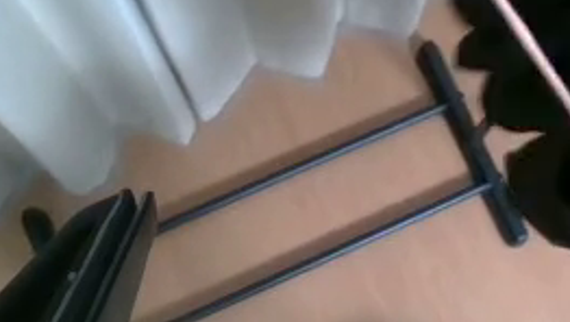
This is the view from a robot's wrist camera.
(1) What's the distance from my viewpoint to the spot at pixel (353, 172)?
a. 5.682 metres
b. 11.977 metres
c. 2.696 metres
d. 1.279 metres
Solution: d. 1.279 metres
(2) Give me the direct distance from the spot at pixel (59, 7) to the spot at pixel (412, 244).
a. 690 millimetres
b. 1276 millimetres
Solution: a. 690 millimetres
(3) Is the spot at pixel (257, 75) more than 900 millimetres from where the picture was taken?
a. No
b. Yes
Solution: b. Yes
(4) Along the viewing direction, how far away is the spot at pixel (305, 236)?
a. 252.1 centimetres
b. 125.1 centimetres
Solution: b. 125.1 centimetres
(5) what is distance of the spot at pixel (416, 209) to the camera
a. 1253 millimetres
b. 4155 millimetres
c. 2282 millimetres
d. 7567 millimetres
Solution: a. 1253 millimetres
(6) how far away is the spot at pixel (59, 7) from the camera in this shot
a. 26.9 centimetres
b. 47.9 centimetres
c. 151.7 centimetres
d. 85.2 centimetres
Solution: d. 85.2 centimetres
